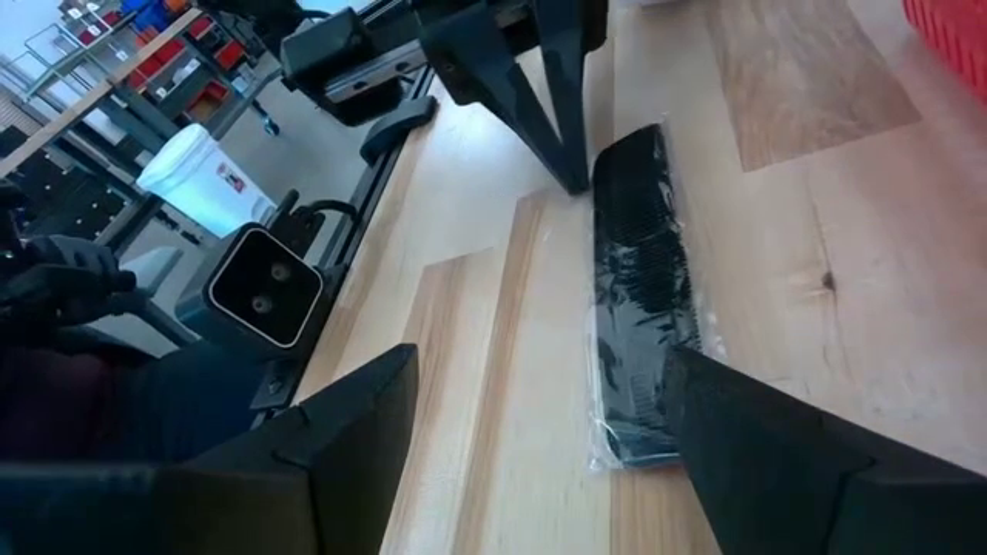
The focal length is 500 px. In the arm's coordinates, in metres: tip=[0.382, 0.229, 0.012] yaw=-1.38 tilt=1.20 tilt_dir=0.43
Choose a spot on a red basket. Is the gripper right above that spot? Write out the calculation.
Red basket: at (964, 43)
Where the gripper would land: (603, 429)
Gap right in the picture ≈ 0.115 m
Gap up in the picture ≈ 0.068 m
Picture right, in the arm's axes = (cos(yaw), sin(yaw)) = (cos(-1.38), sin(-1.38)) = (0.190, -0.982)
Picture up, in the arm's axes = (-sin(yaw), cos(yaw)) = (0.982, 0.190)
Move = gap right × picture right + gap up × picture up = 0.115 × (0.190, -0.982) + 0.068 × (0.982, 0.190) = (0.089, -0.100) m
Target = tip + move = (0.382, 0.229) + (0.089, -0.100) = (0.471, 0.129) m
Distance to move = √(0.089² + (-0.100)²) = 0.134 m
Lined up (within 0.02 m)? 0.134 ≥ 0.02, so no
